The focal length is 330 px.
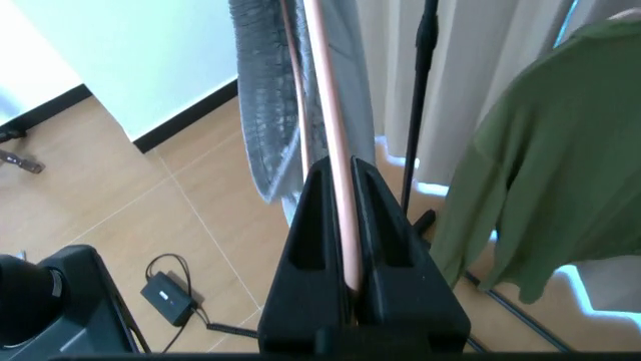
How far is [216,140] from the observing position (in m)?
1.591

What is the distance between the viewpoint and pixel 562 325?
90.4 cm

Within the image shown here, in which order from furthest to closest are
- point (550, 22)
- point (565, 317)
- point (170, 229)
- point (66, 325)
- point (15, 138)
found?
point (15, 138), point (170, 229), point (565, 317), point (550, 22), point (66, 325)

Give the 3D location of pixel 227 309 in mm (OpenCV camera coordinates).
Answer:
(-315, 458, 1144)

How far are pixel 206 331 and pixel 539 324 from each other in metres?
1.031

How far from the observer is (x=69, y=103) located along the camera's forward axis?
2044mm

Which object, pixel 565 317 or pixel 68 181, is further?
pixel 68 181

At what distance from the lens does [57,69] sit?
1920 mm

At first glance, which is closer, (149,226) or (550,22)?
(550,22)

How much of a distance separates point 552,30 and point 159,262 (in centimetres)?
141.3

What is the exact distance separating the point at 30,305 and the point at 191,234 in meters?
1.021

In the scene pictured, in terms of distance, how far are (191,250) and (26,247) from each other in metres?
0.870

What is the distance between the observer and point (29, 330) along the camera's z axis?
0.354 metres

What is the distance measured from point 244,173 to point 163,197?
39.1 cm

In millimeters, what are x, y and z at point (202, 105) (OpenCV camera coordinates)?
(-598, -382, 1704)

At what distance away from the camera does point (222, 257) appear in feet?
4.129

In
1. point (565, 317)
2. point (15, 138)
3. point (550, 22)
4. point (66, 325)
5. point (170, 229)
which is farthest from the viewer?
point (15, 138)

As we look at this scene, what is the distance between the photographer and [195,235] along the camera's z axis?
1339 mm

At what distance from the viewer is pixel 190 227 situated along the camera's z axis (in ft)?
4.479

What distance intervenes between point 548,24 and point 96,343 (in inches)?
32.39

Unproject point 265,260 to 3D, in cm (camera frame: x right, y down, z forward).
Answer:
(-19.1, 30.1, 121.4)

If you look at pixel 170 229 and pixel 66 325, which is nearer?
pixel 66 325

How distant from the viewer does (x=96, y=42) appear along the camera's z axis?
1.302 m
